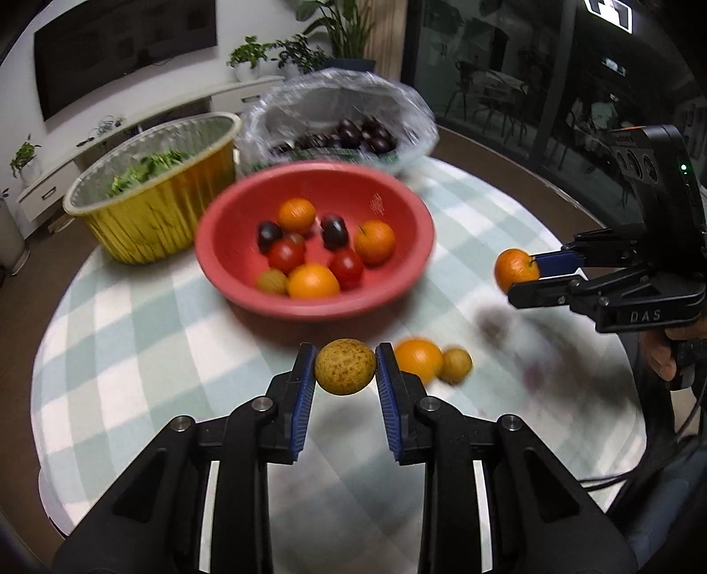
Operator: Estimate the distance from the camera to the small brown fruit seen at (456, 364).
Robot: 17.5 centimetres
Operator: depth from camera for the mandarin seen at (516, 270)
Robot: 15.8 centimetres
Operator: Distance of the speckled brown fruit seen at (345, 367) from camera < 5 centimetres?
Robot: no
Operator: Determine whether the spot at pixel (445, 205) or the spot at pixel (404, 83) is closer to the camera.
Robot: the spot at pixel (445, 205)
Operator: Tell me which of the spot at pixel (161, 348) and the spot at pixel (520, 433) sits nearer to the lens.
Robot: the spot at pixel (520, 433)
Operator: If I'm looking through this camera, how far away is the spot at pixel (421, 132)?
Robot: 29.7 centimetres
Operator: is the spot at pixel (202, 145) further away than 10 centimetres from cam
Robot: yes
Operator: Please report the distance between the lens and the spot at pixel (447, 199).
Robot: 35.2 centimetres
